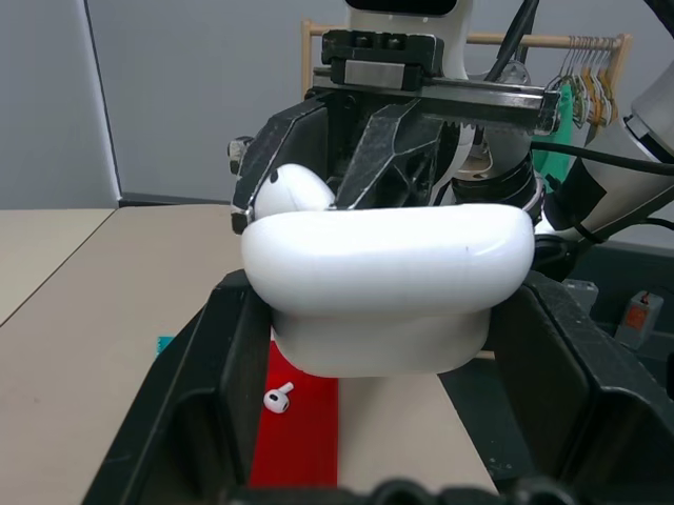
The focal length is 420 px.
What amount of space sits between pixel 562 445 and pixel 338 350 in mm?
44

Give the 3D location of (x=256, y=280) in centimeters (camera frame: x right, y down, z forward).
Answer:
(-1.5, 0.5, 7.6)

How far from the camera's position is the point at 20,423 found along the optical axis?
0.290 meters

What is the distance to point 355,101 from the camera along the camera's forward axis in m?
0.139

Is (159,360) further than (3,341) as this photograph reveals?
No

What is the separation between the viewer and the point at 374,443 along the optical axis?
27.9 centimetres

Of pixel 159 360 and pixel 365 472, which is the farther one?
pixel 365 472

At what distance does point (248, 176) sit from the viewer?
97 millimetres

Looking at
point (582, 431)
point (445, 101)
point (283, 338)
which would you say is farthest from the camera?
point (445, 101)

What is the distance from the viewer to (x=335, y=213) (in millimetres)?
77

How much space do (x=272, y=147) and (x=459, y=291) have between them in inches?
2.35

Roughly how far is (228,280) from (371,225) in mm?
32

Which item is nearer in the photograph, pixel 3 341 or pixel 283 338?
pixel 283 338

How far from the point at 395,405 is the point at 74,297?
36.0cm

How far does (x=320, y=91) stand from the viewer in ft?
0.476

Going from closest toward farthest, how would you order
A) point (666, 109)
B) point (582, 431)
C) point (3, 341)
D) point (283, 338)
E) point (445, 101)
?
point (582, 431), point (283, 338), point (445, 101), point (666, 109), point (3, 341)

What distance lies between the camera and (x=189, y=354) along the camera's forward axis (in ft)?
0.215

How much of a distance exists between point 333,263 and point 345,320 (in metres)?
0.017

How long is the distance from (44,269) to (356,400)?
0.420 m

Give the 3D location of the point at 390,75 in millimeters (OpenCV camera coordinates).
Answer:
(17, -56, 131)

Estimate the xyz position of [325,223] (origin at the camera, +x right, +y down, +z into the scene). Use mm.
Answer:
(-2, -5, 74)

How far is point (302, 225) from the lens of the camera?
7.4 centimetres

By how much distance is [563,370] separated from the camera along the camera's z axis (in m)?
0.064
